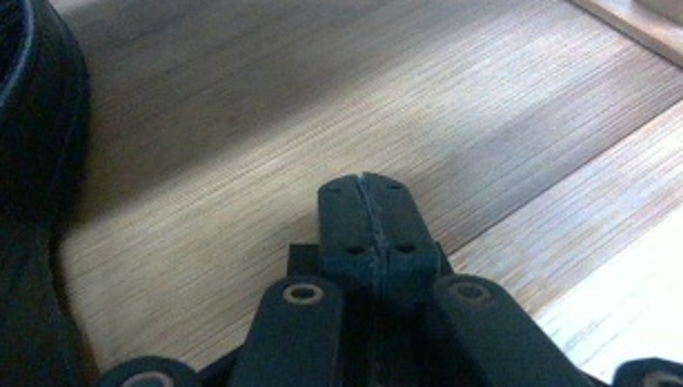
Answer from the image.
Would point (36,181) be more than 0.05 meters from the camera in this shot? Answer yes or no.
Yes.
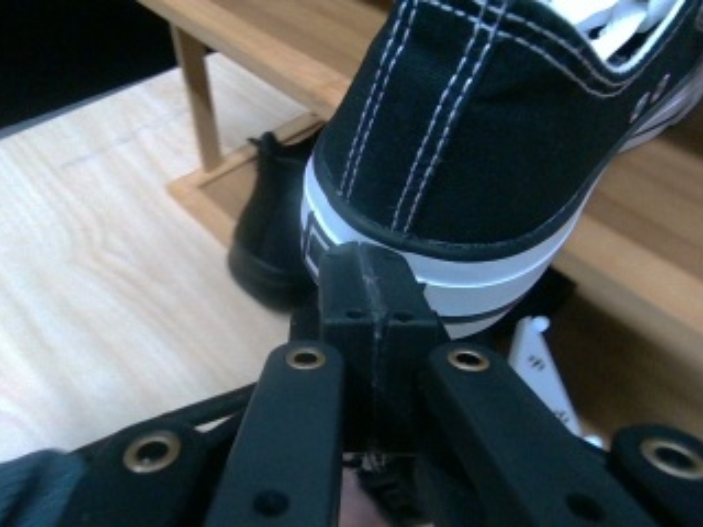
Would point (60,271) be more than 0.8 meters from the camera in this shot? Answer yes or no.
No.
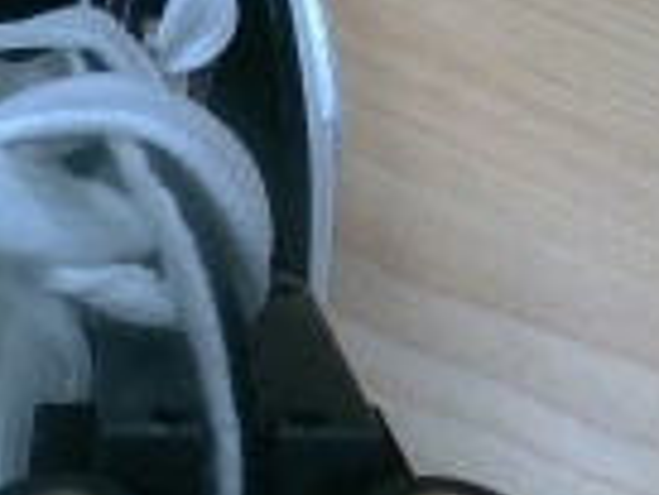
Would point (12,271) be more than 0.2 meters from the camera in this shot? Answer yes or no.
No.
